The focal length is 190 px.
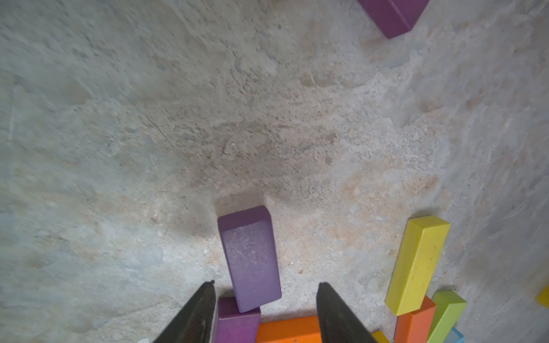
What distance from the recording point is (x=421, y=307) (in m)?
0.18

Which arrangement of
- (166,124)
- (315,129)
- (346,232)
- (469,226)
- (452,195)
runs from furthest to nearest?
(469,226)
(452,195)
(346,232)
(315,129)
(166,124)

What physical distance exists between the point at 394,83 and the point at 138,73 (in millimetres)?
135

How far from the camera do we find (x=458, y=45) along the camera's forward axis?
11.8 cm

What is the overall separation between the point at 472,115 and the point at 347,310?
164 millimetres

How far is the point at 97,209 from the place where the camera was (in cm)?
9.2

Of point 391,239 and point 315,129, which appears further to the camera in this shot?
point 391,239

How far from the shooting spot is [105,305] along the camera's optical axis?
10.8cm

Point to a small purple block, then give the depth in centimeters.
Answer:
[249, 255], 10.7 centimeters

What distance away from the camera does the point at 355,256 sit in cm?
15.2

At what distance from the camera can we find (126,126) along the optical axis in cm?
8.5

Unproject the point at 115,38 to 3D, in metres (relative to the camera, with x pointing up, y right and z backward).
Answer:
(0.052, -0.059, -0.075)

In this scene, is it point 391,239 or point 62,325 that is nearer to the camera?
point 62,325

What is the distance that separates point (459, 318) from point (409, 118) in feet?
0.90

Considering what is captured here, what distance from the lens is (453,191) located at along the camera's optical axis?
160 millimetres

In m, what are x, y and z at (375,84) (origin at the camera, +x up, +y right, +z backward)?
(0.052, 0.063, -0.111)

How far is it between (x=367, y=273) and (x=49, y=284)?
20.8cm

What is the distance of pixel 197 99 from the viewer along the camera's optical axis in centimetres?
8.9
